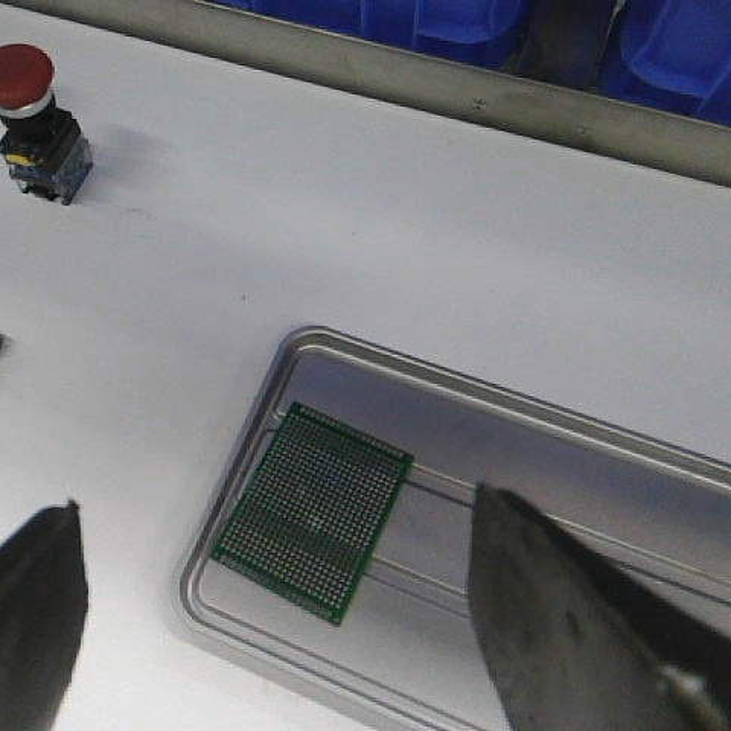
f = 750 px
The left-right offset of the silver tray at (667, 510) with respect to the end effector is 16.5 cm right.
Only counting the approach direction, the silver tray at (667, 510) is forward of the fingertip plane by 17.5 cm.
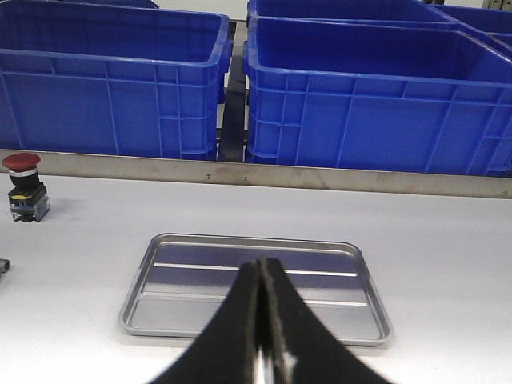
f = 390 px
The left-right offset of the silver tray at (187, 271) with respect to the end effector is 7.3 cm left.
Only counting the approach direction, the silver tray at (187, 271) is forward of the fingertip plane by 25.2 cm.
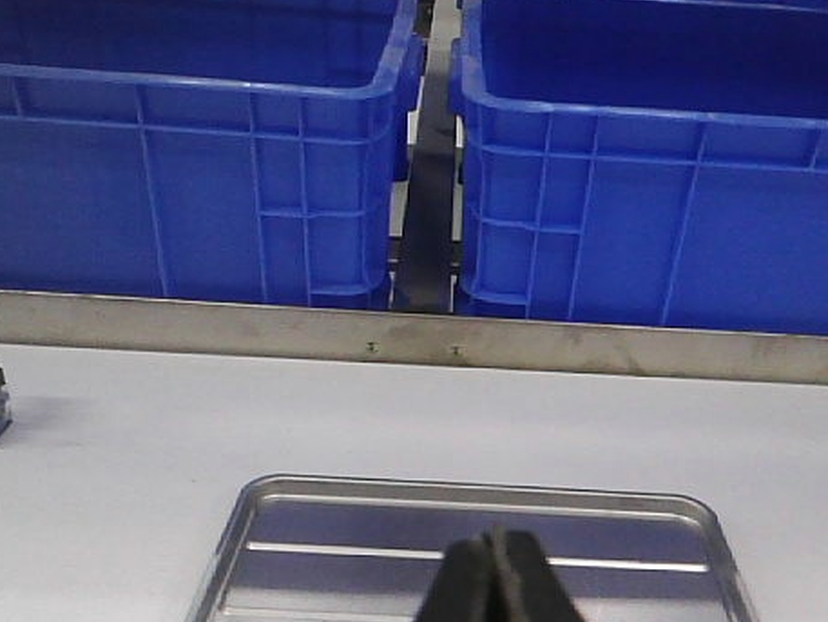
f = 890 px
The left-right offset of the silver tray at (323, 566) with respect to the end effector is 7.4 cm left.
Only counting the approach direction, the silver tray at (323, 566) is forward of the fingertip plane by 24.8 cm.
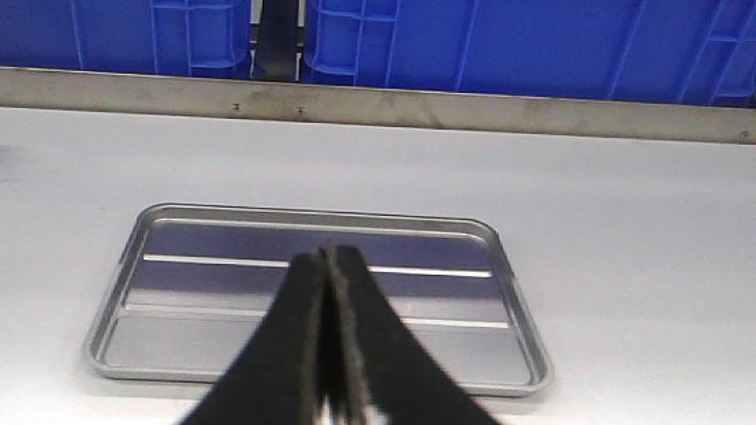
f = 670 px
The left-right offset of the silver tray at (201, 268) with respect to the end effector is 7.3 cm left.
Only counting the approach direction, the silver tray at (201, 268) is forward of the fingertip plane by 25.2 cm.
